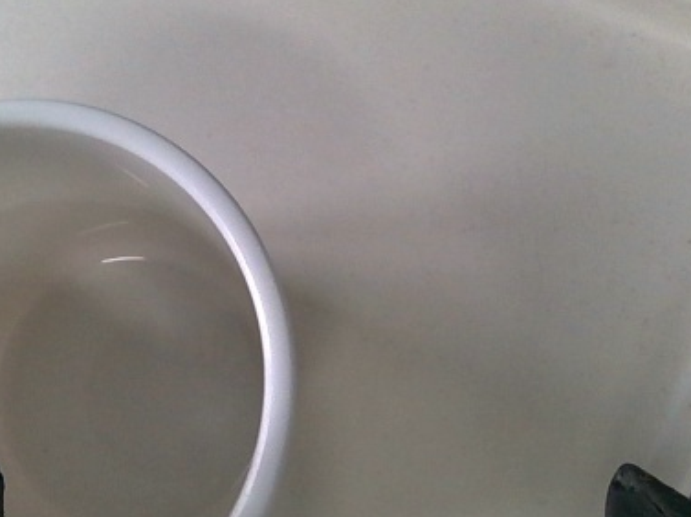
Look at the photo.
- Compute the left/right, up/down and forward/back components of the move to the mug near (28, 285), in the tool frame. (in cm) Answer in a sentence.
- Using the gripper's own axes, the move from the fingertips to the mug near (28, 285) is 6.8 cm to the left, 2.3 cm down and 10.3 cm forward.
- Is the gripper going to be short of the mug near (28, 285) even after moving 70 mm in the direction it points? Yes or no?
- Yes.
